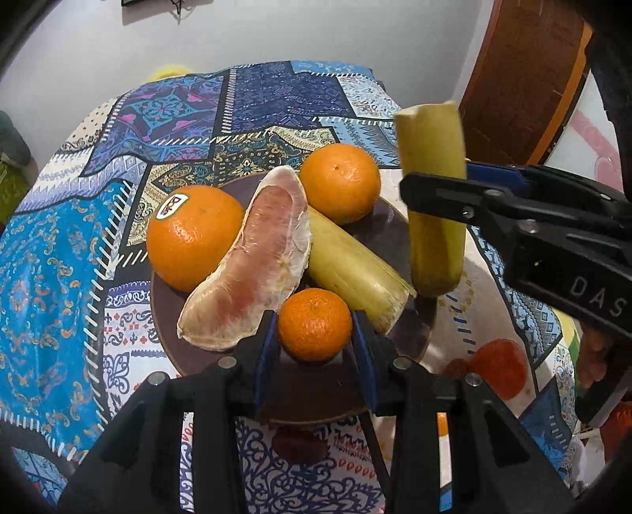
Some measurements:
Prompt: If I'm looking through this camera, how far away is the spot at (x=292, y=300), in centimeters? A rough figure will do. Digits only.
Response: 11

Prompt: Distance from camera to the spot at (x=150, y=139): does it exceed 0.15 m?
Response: Yes

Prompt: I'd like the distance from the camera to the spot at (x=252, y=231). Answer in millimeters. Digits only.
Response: 120

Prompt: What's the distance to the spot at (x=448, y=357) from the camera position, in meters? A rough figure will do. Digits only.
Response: 0.15

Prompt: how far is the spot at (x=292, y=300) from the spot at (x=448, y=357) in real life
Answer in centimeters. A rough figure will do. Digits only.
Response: 12

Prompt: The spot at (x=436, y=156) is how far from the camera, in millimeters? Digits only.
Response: 96

